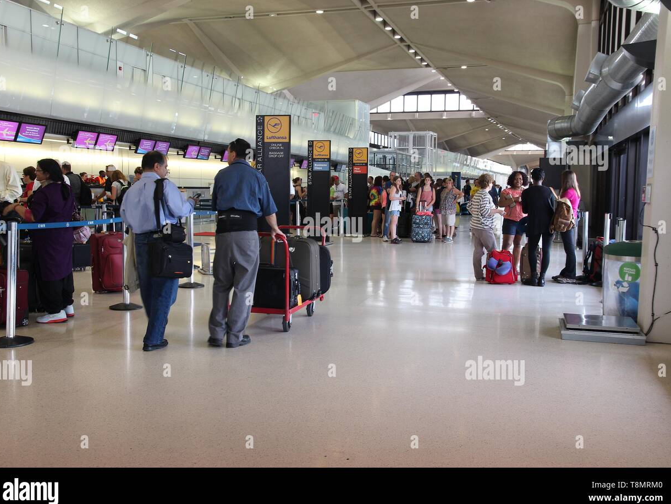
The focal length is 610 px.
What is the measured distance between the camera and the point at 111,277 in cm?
725

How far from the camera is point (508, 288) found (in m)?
8.15

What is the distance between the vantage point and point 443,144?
204 ft

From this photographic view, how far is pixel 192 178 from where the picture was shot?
21077mm

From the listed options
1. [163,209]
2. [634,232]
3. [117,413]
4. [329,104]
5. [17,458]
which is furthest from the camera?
[329,104]

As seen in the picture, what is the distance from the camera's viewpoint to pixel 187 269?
185 inches

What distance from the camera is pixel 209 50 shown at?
2750cm

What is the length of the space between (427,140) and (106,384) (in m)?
30.0

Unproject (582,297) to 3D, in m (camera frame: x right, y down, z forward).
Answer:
(3.02, 0.56, 7.45)

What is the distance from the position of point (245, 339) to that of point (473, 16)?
58.0 feet

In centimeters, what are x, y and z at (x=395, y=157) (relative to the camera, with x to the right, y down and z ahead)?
(292, -459, 2948)

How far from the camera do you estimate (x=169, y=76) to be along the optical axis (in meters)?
18.2

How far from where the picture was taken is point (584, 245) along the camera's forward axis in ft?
33.2

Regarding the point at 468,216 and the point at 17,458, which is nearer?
the point at 17,458

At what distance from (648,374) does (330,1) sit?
741 inches

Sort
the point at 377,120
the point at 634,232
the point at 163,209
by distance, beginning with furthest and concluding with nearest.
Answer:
the point at 377,120 > the point at 634,232 > the point at 163,209

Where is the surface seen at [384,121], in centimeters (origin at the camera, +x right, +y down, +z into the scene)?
(434, -1162, 5414)

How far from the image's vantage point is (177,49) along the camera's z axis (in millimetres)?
27192

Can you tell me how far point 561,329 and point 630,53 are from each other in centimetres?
283

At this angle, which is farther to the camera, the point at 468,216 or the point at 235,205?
the point at 468,216

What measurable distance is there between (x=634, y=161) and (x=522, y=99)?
18566 mm

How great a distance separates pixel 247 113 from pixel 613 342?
19.3 m

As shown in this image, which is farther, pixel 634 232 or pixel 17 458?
pixel 634 232
